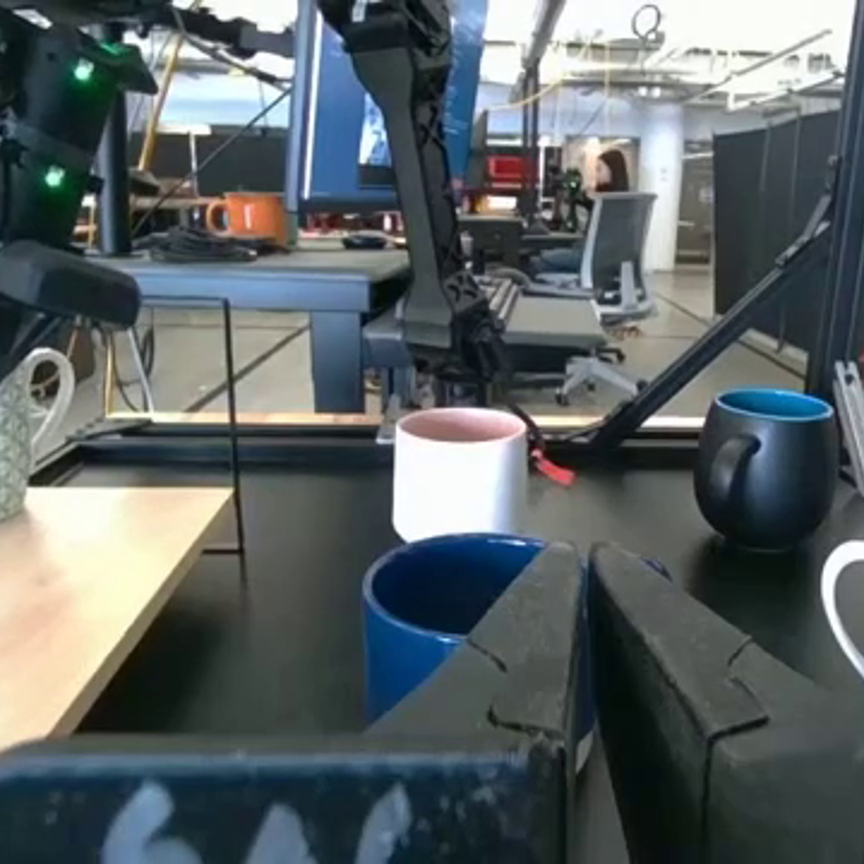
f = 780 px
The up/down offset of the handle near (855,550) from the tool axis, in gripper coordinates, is 12.5 cm down.
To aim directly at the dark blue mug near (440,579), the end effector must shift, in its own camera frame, down.
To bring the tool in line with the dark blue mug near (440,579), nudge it left.
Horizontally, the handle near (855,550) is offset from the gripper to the right.
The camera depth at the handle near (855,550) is 37.9 cm.
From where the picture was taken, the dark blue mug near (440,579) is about 37.1 cm away.
